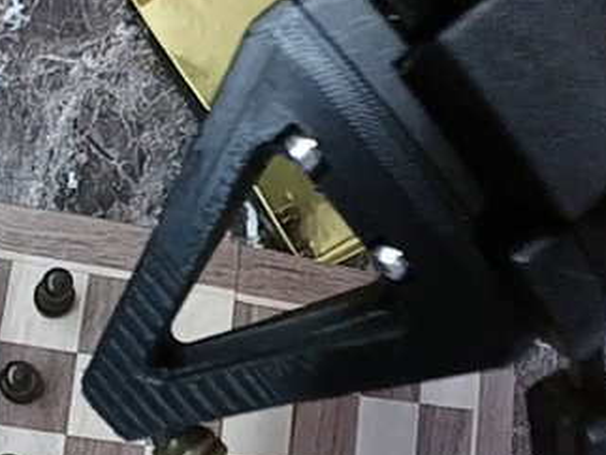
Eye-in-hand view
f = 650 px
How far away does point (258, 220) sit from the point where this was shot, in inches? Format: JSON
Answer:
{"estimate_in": 11.7}
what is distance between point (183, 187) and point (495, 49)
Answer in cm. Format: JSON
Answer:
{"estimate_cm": 5.5}
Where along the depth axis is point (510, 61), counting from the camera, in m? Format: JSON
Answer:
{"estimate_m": 0.073}
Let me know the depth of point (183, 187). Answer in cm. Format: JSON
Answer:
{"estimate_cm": 10.5}
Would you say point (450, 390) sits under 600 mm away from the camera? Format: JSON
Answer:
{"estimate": true}
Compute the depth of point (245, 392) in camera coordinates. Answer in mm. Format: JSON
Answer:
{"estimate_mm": 111}
